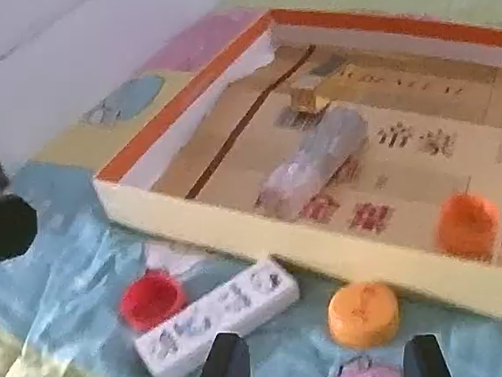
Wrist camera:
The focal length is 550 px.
With the camera turned upside down around its lens axis, which side of the orange cap near <362, 310> would the white remote be on, left or right?
(A) left
(B) right
=> B
If this photo were rotated 90 degrees clockwise, would the orange cap near <362, 310> end up below or above the white remote?
(A) above
(B) below
=> B
